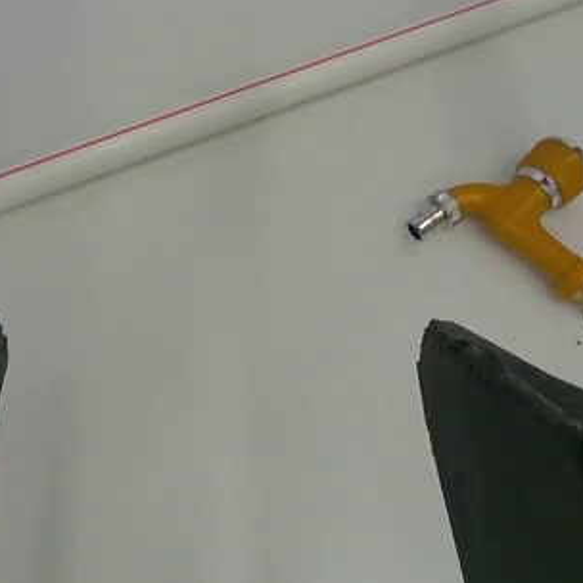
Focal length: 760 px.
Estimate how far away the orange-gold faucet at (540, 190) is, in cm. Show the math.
True size ≈ 7.1 cm
Edges: (514, 252), (562, 141)
Apparent size = √((562 − 514)² + (252 − 141)²) = 121 px
Depth = focal length × true size / apparent size = 760 × 7.1 / 121 = 44.6 cm
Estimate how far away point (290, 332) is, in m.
0.42
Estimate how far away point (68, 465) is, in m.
0.39
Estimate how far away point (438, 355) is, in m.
0.14
